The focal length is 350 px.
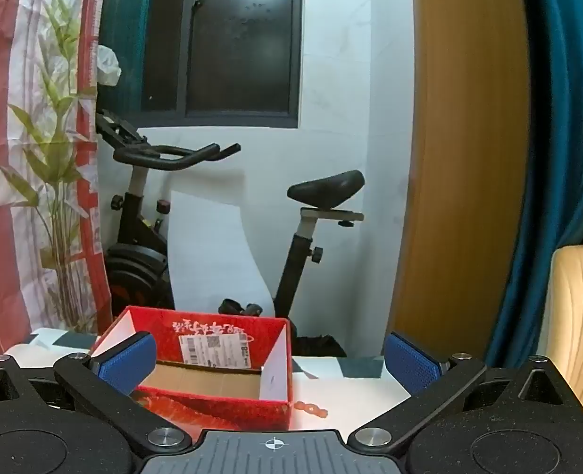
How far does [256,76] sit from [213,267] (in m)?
0.843

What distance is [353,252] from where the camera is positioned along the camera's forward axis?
1.446 m

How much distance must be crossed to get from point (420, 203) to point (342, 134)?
0.645m

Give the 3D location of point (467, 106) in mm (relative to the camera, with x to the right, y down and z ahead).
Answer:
(418, -309, 718)

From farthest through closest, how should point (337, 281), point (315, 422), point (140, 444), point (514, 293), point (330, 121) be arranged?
point (337, 281), point (330, 121), point (514, 293), point (315, 422), point (140, 444)

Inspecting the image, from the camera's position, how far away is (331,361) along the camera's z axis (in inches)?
27.97

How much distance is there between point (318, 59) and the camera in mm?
1249

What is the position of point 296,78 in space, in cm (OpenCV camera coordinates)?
(2.9, -67.5, 139.5)

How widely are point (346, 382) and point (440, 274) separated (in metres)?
0.375

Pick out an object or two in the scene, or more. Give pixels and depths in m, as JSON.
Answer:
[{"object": "exercise bike", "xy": [145, 223], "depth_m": 1.122}, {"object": "open red cardboard box", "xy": [216, 407], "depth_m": 0.401}]

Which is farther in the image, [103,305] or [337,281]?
[337,281]

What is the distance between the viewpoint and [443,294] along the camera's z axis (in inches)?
32.98

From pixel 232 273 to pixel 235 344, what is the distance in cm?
58.5

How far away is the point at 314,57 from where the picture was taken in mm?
1248

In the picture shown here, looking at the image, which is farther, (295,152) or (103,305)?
(295,152)

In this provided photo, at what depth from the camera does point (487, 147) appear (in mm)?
742

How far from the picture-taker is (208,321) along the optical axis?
614 mm

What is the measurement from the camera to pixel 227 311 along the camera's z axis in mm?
993
